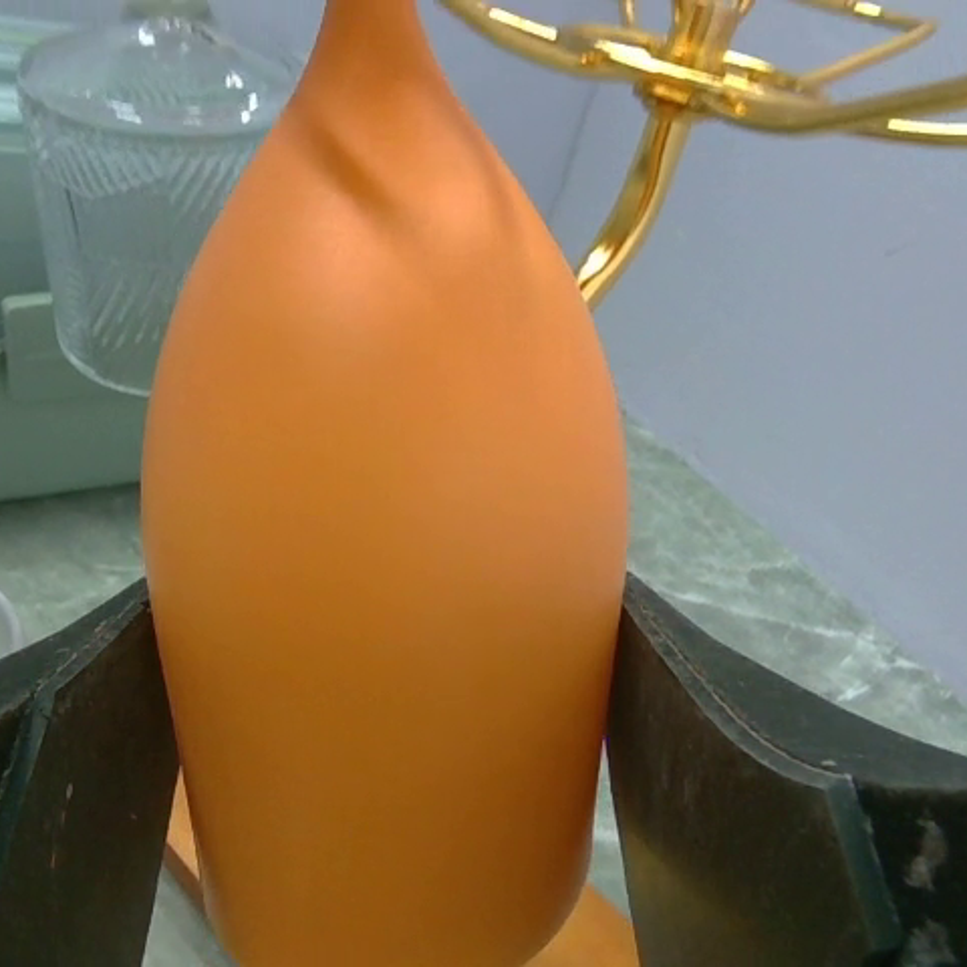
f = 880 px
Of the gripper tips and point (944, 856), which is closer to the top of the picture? The gripper tips
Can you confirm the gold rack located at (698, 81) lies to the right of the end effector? Yes
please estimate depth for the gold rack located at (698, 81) 0.174 m
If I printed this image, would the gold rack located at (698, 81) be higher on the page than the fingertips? Yes
